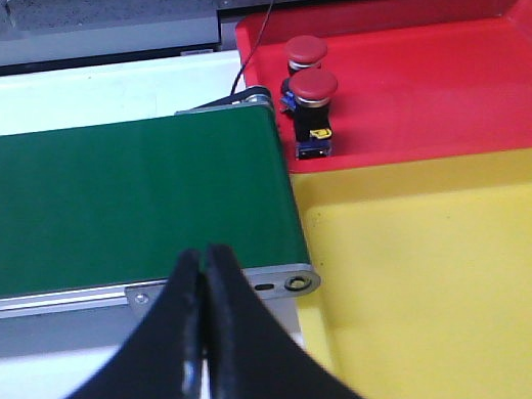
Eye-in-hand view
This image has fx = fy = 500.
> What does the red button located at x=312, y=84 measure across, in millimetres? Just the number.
37
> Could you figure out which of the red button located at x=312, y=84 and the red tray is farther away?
red tray
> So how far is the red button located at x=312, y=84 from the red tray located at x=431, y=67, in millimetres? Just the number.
198
